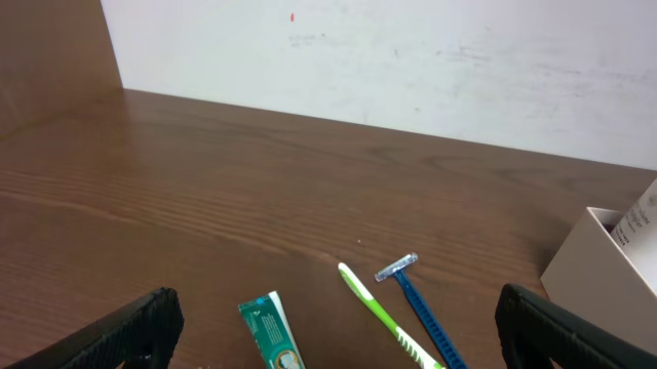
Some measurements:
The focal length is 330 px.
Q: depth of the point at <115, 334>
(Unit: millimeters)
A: 72mm
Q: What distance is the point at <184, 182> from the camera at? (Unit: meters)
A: 0.419m
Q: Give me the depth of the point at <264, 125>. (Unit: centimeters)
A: 58.0cm
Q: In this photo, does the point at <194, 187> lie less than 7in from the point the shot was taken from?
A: No
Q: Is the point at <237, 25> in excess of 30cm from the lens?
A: Yes
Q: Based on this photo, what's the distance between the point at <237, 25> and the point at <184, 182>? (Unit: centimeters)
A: 30.5cm
